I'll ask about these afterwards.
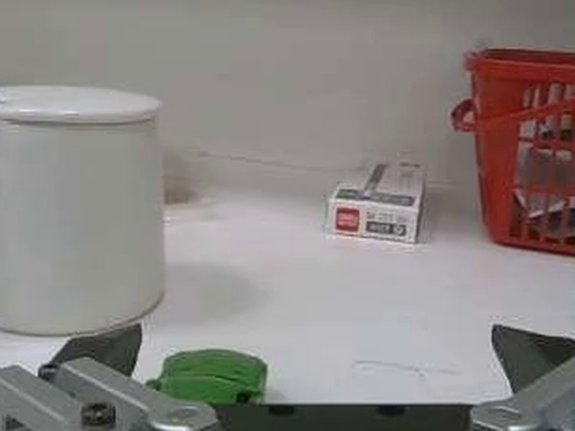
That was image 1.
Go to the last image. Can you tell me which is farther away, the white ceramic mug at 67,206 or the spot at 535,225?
The spot at 535,225
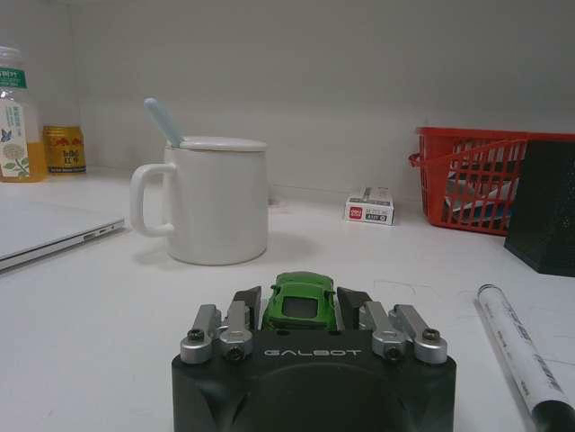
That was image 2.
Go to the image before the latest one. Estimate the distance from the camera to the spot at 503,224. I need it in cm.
46.8 cm
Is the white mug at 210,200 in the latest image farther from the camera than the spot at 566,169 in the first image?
No
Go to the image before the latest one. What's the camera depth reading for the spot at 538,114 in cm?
42.8 cm
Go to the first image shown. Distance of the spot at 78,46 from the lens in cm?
69.2 cm
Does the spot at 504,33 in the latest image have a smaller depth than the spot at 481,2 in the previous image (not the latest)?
Yes
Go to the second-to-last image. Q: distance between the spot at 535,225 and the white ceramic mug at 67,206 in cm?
29.1 cm
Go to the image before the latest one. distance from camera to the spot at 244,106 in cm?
66.1 cm
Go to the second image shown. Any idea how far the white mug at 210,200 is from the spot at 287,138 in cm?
38.0 cm
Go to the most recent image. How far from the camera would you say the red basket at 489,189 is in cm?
39.0 cm
